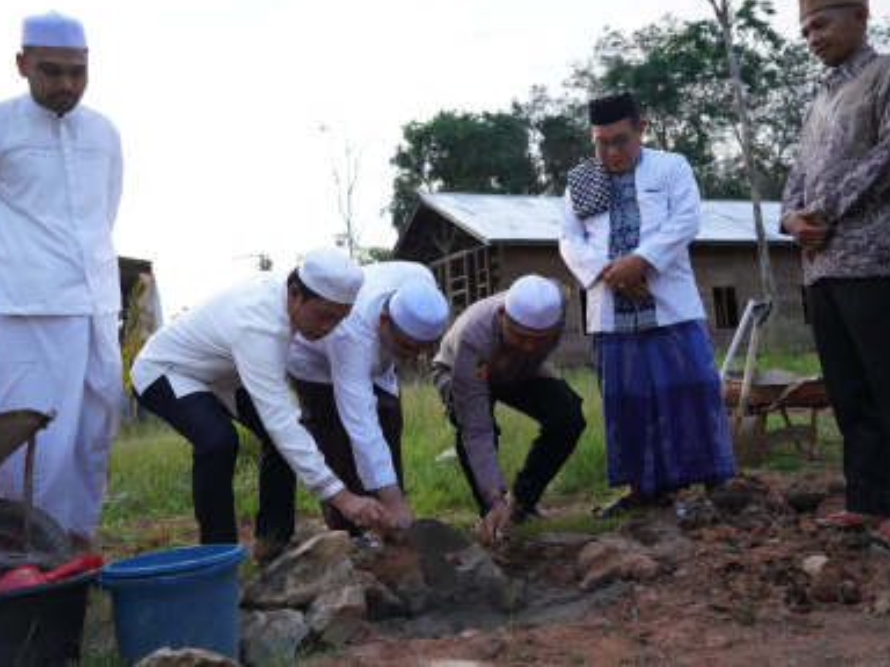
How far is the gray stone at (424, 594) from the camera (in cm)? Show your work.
Opposite edges: (403, 575), (444, 606)
Real span: about 19.6 cm
Span in the image = sqrt((444 - 403)^2 + (606 - 575)^2) = 51 px
Focal length: about 930 px
Depth = focal length * real span / span in the image = 930 * 19.6 / 51 = 357.4 cm
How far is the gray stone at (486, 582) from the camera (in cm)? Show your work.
Opposite edges: (459, 554), (519, 608)
Real span: about 30.6 cm
Span in the image = sqrt((519 - 459)^2 + (608 - 554)^2) = 81 px
Depth = focal length * real span / span in the image = 930 * 30.6 / 81 = 351.3 cm
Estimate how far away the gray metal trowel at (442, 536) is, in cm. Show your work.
Opposite edges: (405, 539), (469, 539)
Real span: about 25.2 cm
Span in the image = 469 - 405 = 64 px
Depth = focal length * real span / span in the image = 930 * 25.2 / 64 = 366.2 cm
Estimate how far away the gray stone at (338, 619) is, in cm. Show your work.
Opposite edges: (305, 614), (364, 614)
Real span: about 19.5 cm
Span in the image = 364 - 305 = 59 px
Depth = focal length * real span / span in the image = 930 * 19.5 / 59 = 307.4 cm
